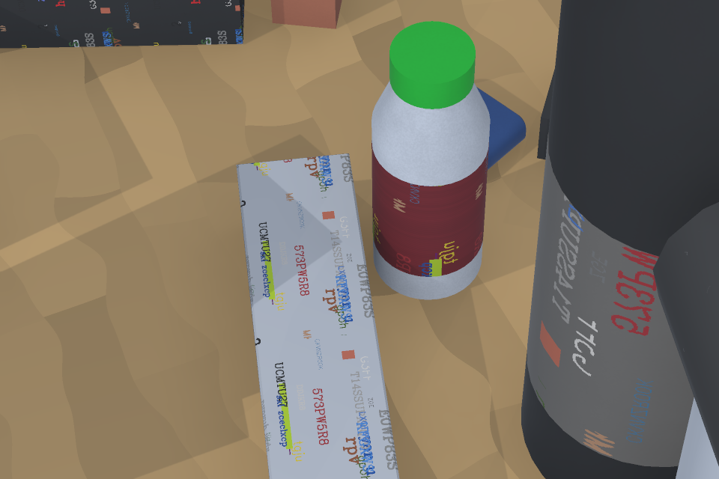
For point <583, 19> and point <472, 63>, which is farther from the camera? point <472, 63>
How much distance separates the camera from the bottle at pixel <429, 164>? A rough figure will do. ~677 mm
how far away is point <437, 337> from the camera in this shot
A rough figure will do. ~730 mm
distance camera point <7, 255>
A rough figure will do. ~757 mm
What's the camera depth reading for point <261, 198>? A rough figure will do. ~725 mm
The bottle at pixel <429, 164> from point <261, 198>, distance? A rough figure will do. ~79 mm
